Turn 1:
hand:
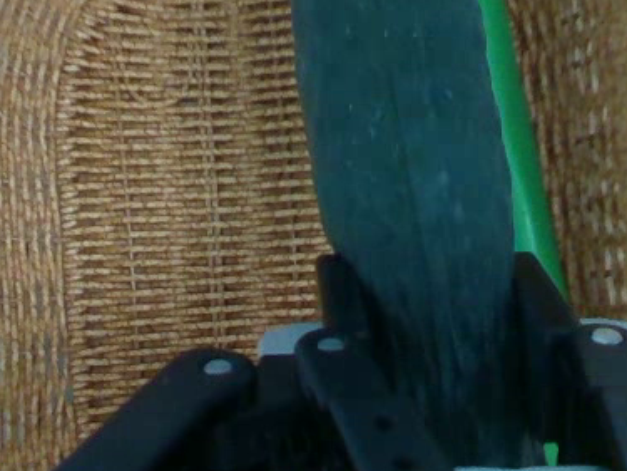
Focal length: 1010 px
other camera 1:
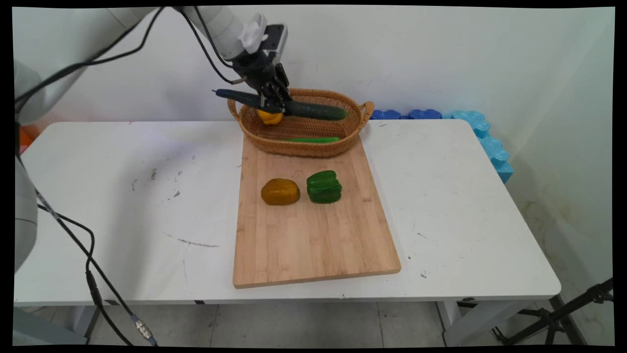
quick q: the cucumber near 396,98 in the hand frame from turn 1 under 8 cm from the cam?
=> no
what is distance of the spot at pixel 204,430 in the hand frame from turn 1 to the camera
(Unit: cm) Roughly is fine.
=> roughly 14 cm
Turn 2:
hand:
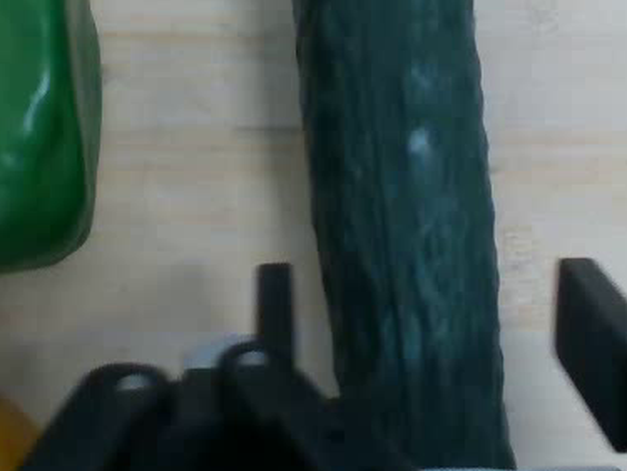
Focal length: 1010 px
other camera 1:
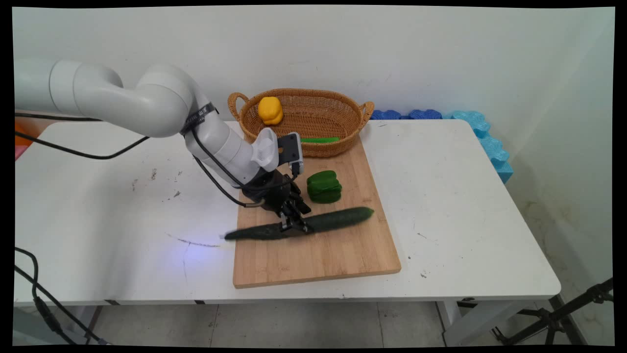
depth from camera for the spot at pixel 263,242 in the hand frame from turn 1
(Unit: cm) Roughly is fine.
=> roughly 34 cm
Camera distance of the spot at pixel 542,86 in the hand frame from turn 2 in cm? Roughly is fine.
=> roughly 23 cm
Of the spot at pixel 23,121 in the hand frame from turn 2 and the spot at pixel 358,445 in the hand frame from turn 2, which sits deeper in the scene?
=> the spot at pixel 23,121 in the hand frame from turn 2
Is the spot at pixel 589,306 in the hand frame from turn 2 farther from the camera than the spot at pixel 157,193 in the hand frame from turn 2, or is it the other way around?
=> the spot at pixel 157,193 in the hand frame from turn 2
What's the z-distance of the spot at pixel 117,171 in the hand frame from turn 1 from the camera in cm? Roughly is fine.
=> roughly 35 cm
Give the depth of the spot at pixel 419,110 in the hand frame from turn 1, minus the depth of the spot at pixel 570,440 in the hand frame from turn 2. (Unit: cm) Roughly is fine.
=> -4 cm
